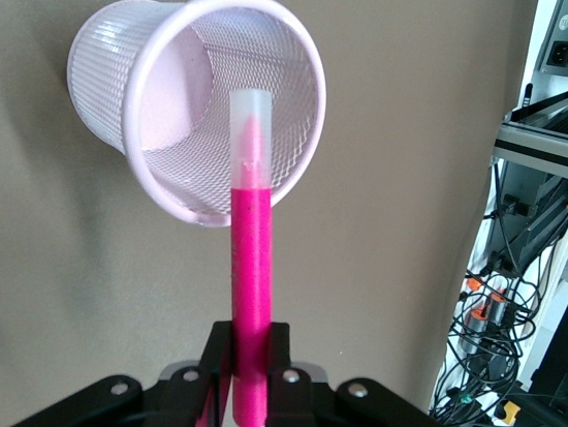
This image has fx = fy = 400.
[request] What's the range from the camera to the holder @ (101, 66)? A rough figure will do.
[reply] About 6 in.
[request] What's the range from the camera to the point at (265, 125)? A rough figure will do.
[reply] About 6 in.
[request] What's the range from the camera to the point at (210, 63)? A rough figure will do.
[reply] About 9 in.
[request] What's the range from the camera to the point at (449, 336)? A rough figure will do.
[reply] About 30 in.
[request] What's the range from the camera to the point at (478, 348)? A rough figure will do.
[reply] About 33 in.
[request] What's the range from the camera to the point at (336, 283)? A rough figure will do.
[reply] About 17 in.
